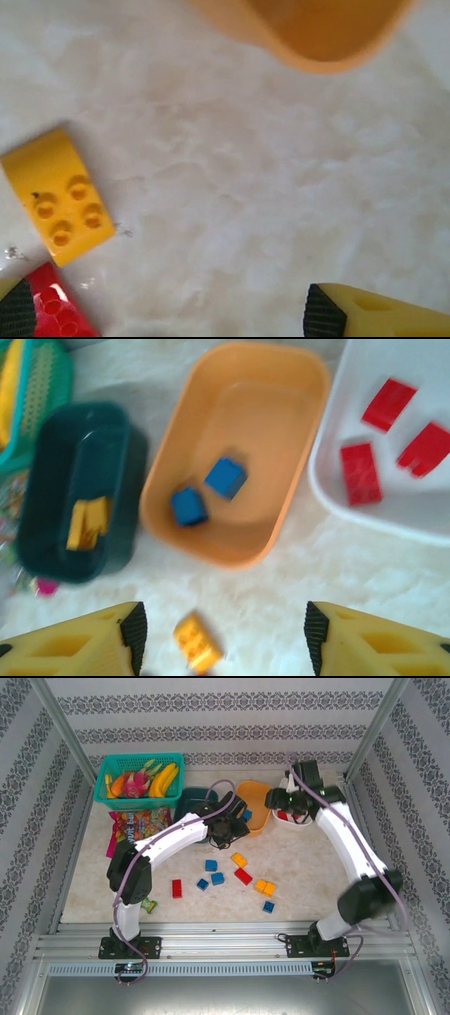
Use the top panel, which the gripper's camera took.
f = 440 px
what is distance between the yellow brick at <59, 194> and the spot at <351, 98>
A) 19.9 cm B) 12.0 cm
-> A
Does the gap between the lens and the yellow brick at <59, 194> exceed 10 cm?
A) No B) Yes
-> B
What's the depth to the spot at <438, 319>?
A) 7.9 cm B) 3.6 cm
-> A
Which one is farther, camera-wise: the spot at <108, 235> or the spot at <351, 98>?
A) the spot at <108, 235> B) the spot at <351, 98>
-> B
